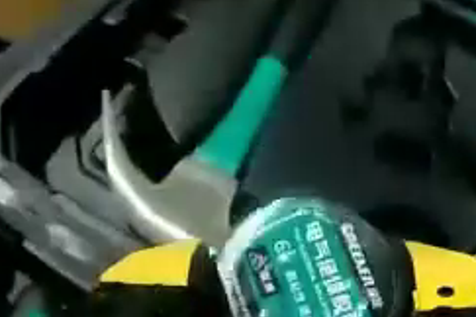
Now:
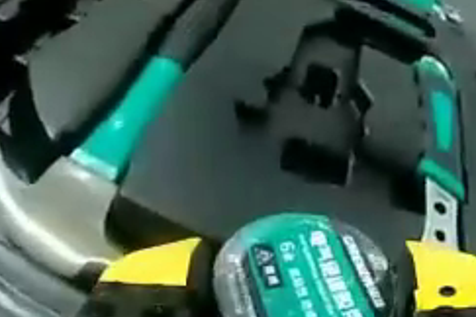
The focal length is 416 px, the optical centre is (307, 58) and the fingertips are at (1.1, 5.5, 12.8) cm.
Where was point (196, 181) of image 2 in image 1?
[308, 175]
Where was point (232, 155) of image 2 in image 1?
[338, 151]
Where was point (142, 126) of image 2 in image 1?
[256, 125]
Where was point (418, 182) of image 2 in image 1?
out of view
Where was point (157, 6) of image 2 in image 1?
[259, 6]
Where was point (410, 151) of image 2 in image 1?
out of view
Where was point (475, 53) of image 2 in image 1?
out of view
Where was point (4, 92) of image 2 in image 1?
[116, 93]
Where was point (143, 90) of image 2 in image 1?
[255, 91]
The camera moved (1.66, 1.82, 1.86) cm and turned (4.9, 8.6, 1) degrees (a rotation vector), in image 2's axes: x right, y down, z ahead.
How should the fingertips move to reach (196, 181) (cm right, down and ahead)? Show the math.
Same point in image 1: (308, 175)
Lens distortion: too large to triangulate
Estimated depth ≈ 14.0 cm
Right of the camera ≈ -3.9 cm
Down from the camera ≈ 4.4 cm
Offset = (right, down, depth) − fingertips = (-3.9, 4.4, 14.0) − (1.1, 5.5, 12.8) = (-5.0, -1.1, 1.2) cm
Is that point where the fingertips would close? no
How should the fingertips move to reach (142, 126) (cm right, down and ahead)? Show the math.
Same point in image 1: (256, 125)
Lens distortion: too large to triangulate
Estimated depth ≈ 15.1 cm
Right of the camera ≈ -6.4 cm
Down from the camera ≈ 2.6 cm
Offset = (right, down, depth) − fingertips = (-6.4, 2.6, 15.1) − (1.1, 5.5, 12.8) = (-7.5, -2.9, 2.3) cm
Is that point where the fingertips would close? no
